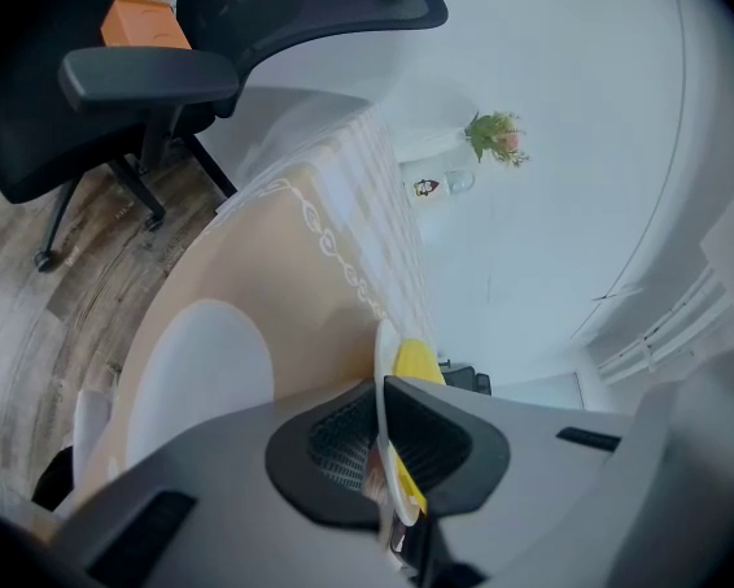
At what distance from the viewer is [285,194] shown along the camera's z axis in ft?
0.298

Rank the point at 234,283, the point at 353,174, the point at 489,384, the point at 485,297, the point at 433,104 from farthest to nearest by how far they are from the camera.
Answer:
the point at 489,384, the point at 485,297, the point at 433,104, the point at 353,174, the point at 234,283

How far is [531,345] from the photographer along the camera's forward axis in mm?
1707

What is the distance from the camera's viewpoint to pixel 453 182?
0.521 m

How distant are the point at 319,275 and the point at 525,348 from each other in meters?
2.504

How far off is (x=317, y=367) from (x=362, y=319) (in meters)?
0.060

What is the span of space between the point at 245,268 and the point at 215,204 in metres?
1.046

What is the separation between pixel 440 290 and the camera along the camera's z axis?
114.8cm

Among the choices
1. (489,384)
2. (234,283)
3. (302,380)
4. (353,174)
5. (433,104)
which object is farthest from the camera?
(489,384)

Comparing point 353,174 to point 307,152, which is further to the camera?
point 353,174

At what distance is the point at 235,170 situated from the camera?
2.299 ft

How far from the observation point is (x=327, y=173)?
13.0cm

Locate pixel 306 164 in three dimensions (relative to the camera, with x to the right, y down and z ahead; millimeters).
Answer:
(-40, -85, 112)

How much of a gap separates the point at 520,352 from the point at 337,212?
2.580m

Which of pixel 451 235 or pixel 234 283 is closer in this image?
pixel 234 283

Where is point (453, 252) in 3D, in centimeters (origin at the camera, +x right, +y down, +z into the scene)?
(42.8, -20.5, 90.9)

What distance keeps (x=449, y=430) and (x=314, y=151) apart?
0.190 metres

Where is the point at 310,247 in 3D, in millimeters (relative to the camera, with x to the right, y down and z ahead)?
(-30, -25, 102)

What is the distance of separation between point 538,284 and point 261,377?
4.832 feet

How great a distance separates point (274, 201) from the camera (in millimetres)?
85

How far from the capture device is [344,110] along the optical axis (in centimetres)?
49.6

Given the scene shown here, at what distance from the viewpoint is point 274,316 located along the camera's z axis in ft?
0.245

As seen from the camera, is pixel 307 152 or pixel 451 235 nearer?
pixel 307 152
